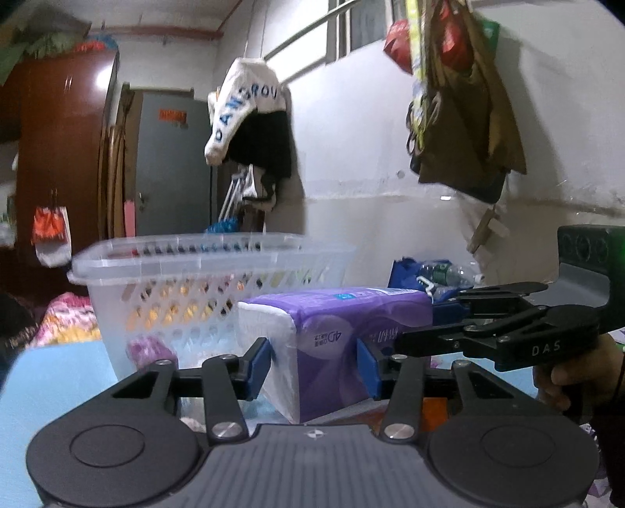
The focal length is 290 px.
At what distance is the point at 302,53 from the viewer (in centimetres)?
127.3

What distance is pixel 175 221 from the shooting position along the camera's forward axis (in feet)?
8.264

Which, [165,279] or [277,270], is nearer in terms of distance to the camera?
[165,279]

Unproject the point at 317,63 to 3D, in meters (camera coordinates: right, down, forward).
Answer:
(0.025, -1.090, 1.198)

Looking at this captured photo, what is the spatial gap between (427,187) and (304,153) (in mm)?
730

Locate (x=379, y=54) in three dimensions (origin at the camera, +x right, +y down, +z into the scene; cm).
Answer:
(27.0, -90.4, 90.7)

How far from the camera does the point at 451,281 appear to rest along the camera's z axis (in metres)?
0.756

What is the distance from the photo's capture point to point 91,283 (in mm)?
182

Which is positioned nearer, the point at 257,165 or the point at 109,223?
the point at 257,165

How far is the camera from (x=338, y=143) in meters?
1.177

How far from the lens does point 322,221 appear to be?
1326mm

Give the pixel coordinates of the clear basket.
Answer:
(203, 273)

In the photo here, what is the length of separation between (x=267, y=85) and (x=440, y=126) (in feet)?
3.938

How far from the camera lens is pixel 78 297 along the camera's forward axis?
97.6 cm

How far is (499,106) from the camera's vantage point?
1.647 ft

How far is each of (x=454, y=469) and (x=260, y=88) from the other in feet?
5.429

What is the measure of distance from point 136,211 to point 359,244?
6.990 ft

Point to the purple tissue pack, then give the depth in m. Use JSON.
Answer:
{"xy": [335, 332], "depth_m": 0.132}
